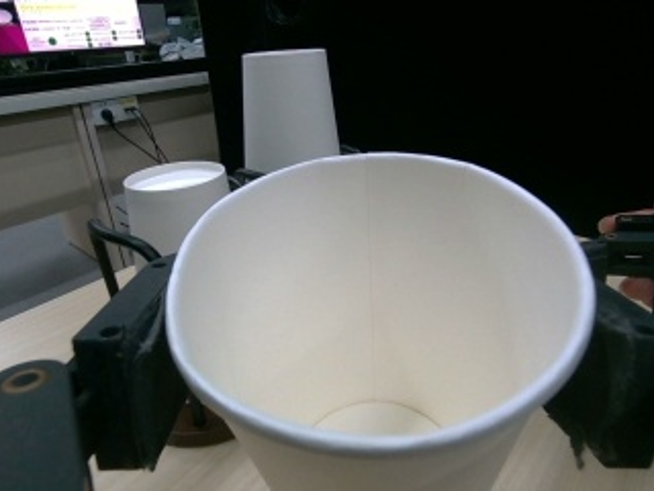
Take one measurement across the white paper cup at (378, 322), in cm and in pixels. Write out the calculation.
Actual size ≈ 6.0 cm
Edges: (168, 322), (591, 322)
Apparent size = 591 − 168 = 423 px
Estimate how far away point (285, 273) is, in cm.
10.0
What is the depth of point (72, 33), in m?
1.77
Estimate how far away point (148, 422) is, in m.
0.07
